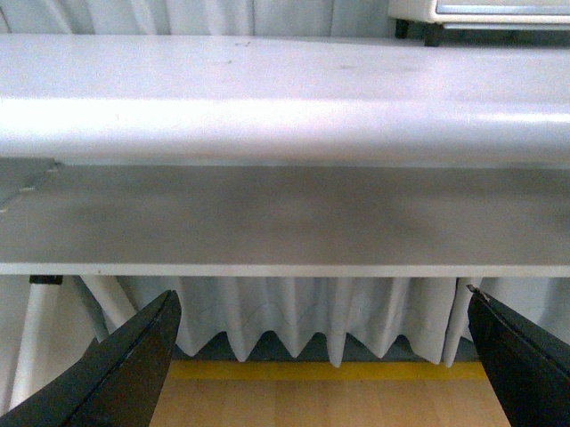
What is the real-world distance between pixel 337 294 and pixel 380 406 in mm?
281

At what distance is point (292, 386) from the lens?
82.6 centimetres

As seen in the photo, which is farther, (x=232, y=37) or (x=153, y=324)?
(x=232, y=37)

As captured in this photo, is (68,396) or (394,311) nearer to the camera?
(68,396)

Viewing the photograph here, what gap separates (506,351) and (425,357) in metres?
0.83

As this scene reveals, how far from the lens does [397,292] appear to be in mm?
779

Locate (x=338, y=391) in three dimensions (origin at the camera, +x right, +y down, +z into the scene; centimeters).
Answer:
(12.6, 40.2, 81.9)

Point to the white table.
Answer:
(268, 80)

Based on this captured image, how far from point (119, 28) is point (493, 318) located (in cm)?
62.5

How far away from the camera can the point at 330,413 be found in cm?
78.4

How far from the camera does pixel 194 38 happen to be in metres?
0.44

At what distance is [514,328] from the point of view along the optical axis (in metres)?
0.08

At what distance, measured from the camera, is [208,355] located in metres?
0.88

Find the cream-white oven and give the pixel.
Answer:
(485, 12)

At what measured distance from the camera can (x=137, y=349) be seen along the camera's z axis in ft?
0.25

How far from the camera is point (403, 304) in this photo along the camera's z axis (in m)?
0.81

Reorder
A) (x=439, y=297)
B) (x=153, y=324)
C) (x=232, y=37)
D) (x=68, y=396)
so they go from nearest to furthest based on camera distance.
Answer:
(x=68, y=396)
(x=153, y=324)
(x=232, y=37)
(x=439, y=297)

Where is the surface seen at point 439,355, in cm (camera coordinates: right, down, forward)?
(35.1, 31.0, 80.0)

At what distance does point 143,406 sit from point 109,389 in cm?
1.7
